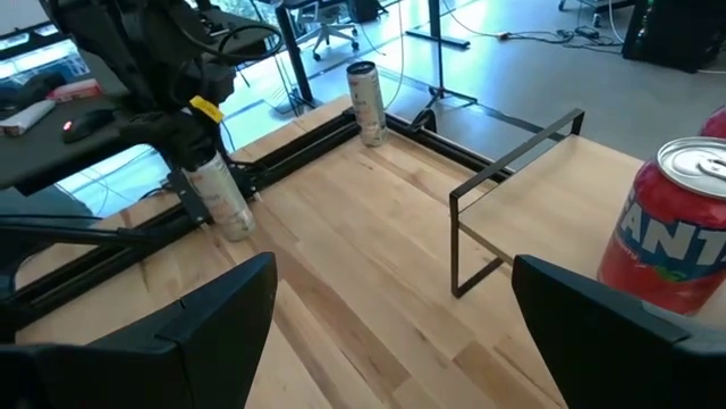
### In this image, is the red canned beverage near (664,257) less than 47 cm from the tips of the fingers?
yes

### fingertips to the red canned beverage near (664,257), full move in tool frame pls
right: 16.6 cm, down: 5.0 cm, forward: 9.8 cm

